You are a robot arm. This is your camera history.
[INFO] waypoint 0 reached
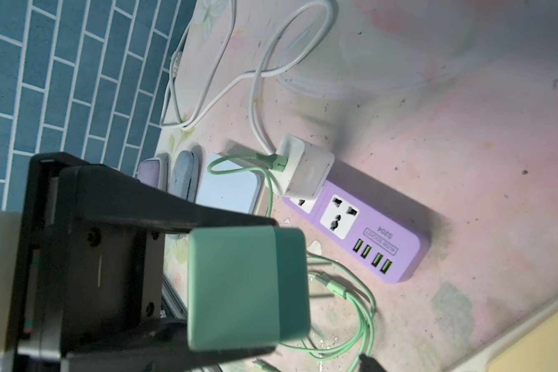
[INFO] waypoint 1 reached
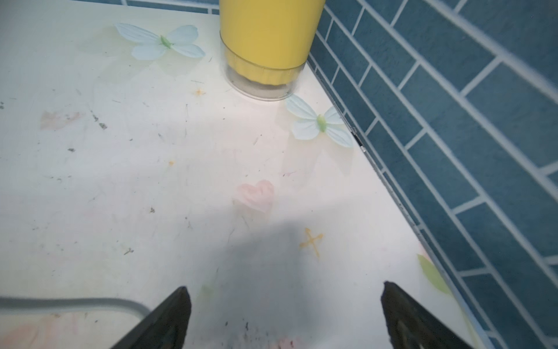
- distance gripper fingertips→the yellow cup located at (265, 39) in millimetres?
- That's about 216 mm.
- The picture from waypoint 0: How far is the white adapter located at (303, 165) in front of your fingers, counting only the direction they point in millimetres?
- 200 mm in the pointing direction.
